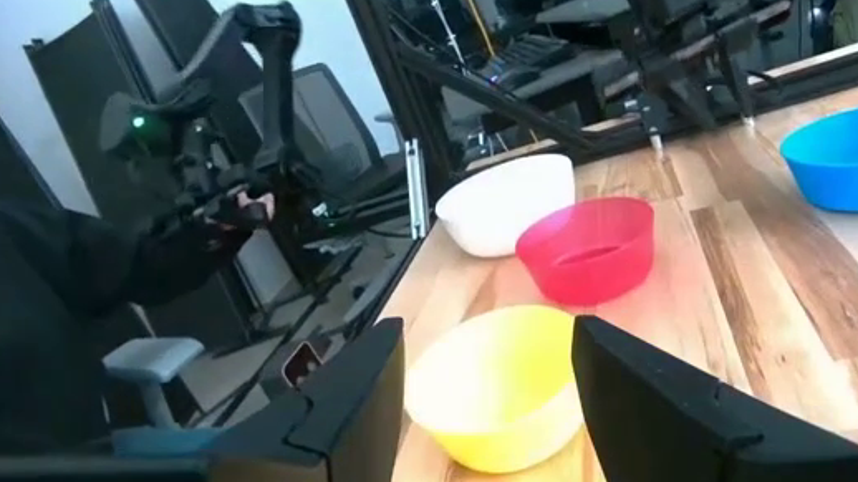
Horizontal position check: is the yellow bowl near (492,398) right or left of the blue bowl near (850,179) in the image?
left
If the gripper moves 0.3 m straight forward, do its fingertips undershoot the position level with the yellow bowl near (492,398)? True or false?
false
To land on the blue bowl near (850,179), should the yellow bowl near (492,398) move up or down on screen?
up
